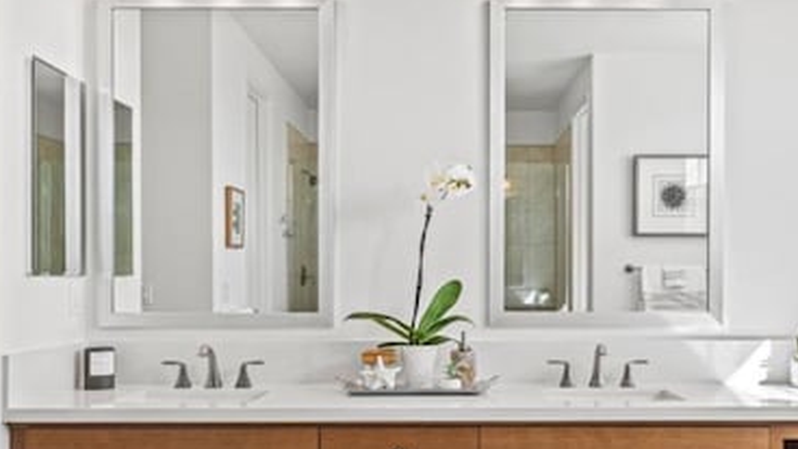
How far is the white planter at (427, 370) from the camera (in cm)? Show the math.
Endpoints: (400, 360), (447, 360)
Actual span: about 13.9 cm
Span in the image = 447 - 400 = 47 px
Focal length: about 1110 px
Distance from the camera = focal length * actual span / span in the image = 1110 * 13.9 / 47 = 328.3 cm
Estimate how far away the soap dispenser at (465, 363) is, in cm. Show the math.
Endpoints: (463, 329), (463, 389)
Actual span: about 17.8 cm
Span in the image = 389 - 329 = 60 px
Distance from the camera = focal length * actual span / span in the image = 1110 * 17.8 / 60 = 329.3 cm
